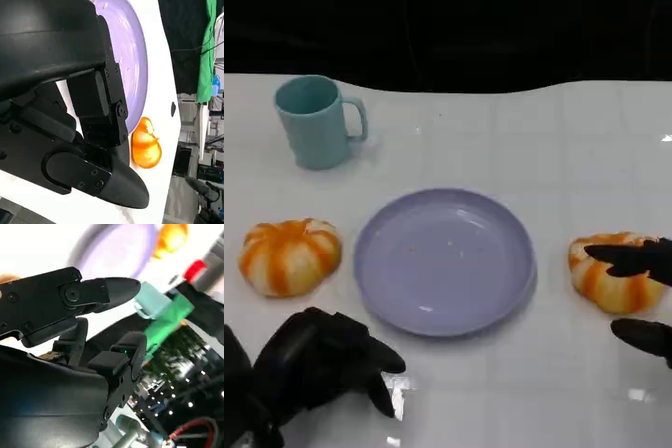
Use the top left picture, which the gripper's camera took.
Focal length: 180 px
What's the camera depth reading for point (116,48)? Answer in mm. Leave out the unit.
279
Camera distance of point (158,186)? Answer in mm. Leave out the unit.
545
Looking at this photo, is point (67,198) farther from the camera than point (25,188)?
yes
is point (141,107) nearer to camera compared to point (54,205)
no
